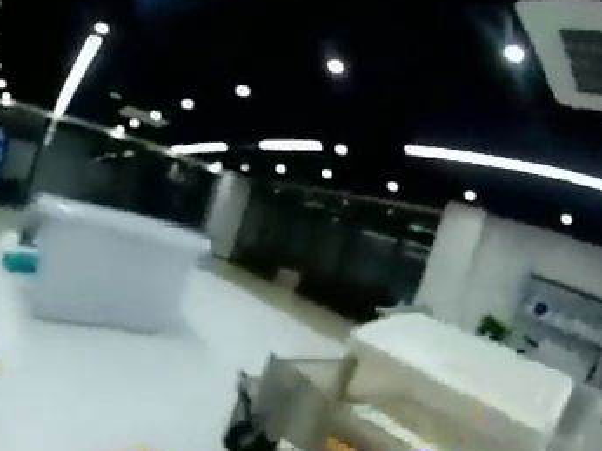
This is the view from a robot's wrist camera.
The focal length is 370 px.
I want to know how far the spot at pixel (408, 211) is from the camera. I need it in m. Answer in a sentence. From the viewpoint of this photo, the spot at pixel (408, 211) is 5.650 metres away.
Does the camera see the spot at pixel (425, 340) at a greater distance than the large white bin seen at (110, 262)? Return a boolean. False
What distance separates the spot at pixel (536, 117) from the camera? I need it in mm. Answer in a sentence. The spot at pixel (536, 117) is at a depth of 2671 millimetres.
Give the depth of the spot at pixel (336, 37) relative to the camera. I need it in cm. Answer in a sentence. From where the picture was taken, the spot at pixel (336, 37) is about 296.4 centimetres away.
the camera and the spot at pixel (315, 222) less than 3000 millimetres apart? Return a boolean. False
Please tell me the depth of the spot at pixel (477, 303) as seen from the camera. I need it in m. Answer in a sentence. Along the camera's viewing axis, the spot at pixel (477, 303) is 4.880 metres out.
